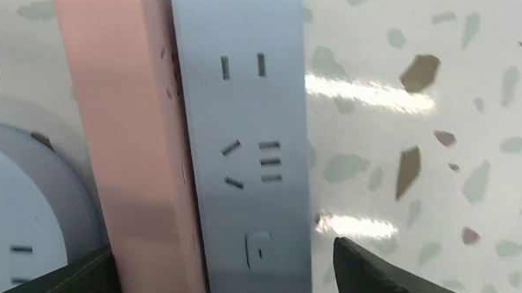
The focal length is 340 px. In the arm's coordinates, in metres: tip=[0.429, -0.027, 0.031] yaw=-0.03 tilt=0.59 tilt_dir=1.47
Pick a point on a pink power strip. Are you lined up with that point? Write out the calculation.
Pink power strip: at (134, 177)
Going straight down, the gripper lands at: (233, 243)
Error right in the image: about -0.032 m
Error up in the image: about 0.036 m
Image right, in the arm's axes = (cos(yaw), sin(yaw)) = (cos(-0.03), sin(-0.03)) = (1.000, -0.030)
Image up, in the arm's axes = (-sin(yaw), cos(yaw)) = (0.030, 1.000)
Move = error right * image right + error up * image up = -0.032 * (1.000, -0.030) + 0.036 * (0.030, 1.000) = (-0.031, 0.037) m
New position = tip + move = (0.429, -0.027) + (-0.031, 0.037) = (0.398, 0.010) m
Distance to move = sqrt((-0.031)^2 + 0.037^2) = 0.048 m
Lined up (within 0.02 m)? 0.048 >= 0.02, so no
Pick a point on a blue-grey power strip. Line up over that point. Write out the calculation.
Blue-grey power strip: at (243, 142)
Going straight down, the gripper lands at: (233, 243)
Error right in the image: about 0.004 m
Error up in the image: about 0.045 m
Image right, in the arm's axes = (cos(yaw), sin(yaw)) = (cos(-0.03), sin(-0.03)) = (1.000, -0.030)
Image up, in the arm's axes = (-sin(yaw), cos(yaw)) = (0.030, 1.000)
Move = error right * image right + error up * image up = 0.004 * (1.000, -0.030) + 0.045 * (0.030, 1.000) = (0.005, 0.045) m
New position = tip + move = (0.429, -0.027) + (0.005, 0.045) = (0.434, 0.018) m
Distance to move = sqrt(0.005^2 + 0.045^2) = 0.045 m
Already lined up (within 0.02 m)? 0.045 >= 0.02, so no
